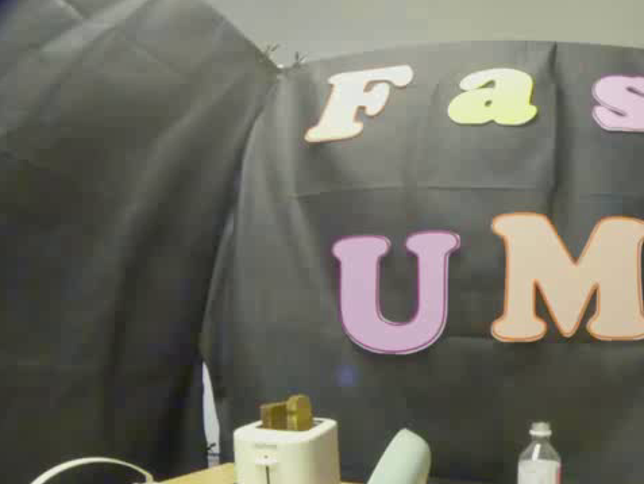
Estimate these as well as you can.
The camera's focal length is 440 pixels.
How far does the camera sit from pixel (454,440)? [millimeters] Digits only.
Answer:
868
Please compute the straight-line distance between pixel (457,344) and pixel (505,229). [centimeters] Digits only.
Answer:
33.6
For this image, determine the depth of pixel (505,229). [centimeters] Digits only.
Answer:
99.2
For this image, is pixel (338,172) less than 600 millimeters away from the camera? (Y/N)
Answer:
N
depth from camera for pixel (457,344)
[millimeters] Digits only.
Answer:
939
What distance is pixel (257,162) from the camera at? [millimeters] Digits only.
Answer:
1242
